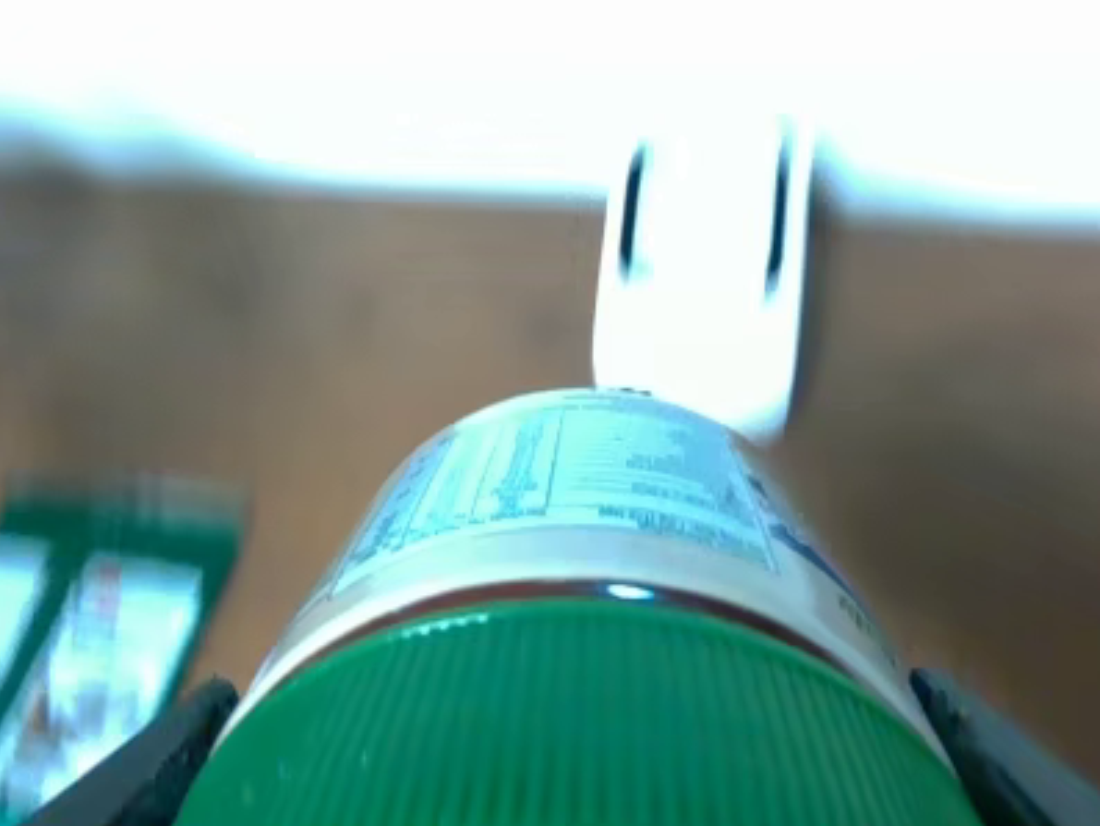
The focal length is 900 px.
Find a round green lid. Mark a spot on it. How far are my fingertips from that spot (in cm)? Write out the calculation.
Where the fingertips would meet: pixel (555, 761), depth: about 9.5 cm
Round green lid: pixel (574, 763), depth: about 6.0 cm
Forward = object depth - fingertip depth = 6.0 - 9.5 = -3.5 cm
Right of the fingertips: about 0.1 cm
Down from the fingertips: about -1.3 cm
Straight-line distance = sqrt(forward^2 + right^2 + down^2) = sqrt((-3.5)^2 + 0.1^2 + (-1.3)^2) = 3.7 cm
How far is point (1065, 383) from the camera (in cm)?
41.7
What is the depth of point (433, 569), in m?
0.080
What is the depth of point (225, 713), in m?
0.085
